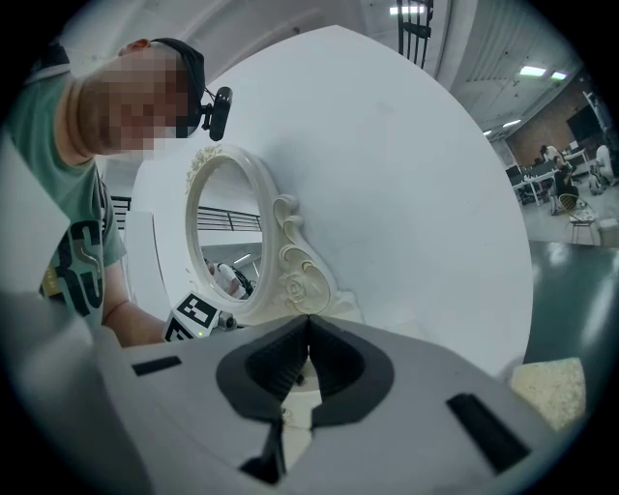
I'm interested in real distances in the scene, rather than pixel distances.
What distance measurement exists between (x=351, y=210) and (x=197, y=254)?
2.233ft

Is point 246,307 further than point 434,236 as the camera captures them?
Yes

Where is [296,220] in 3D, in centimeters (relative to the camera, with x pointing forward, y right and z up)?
(35.8, -3.5, 6.4)

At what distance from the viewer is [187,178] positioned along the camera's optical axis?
20.26 inches

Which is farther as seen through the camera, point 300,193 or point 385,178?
point 300,193

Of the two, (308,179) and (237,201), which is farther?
(237,201)

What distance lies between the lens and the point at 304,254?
35.1cm

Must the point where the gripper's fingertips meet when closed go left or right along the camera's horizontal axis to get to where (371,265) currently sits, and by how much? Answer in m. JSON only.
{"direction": "right", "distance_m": 0.154}

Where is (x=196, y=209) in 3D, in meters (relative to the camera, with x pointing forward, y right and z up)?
(0.584, -0.544, 0.179)

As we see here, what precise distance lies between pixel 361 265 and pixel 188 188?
2.558 feet

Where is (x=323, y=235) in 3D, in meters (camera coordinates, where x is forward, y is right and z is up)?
(0.371, 0.033, 0.029)

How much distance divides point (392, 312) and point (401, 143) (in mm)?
413

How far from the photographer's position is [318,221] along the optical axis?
369mm

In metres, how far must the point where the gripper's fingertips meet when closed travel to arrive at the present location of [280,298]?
0.306

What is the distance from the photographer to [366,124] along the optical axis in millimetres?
293

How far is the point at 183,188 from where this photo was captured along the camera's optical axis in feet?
1.977

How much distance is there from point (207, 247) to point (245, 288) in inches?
11.18

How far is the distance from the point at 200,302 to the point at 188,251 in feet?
1.737

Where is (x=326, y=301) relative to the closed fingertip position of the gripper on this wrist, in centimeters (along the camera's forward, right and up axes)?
(22.6, 4.4, -7.6)

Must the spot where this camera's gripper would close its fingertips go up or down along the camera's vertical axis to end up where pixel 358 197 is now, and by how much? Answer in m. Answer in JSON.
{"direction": "up", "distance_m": 0.167}

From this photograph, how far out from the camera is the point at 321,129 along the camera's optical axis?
1.079 feet

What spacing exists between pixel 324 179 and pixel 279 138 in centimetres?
20.2

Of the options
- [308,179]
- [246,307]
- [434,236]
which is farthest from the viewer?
[246,307]

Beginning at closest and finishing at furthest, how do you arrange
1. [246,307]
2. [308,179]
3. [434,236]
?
[434,236] → [308,179] → [246,307]

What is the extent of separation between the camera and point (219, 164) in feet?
1.625

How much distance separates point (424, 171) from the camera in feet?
0.859

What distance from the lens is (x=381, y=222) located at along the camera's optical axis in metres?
0.314
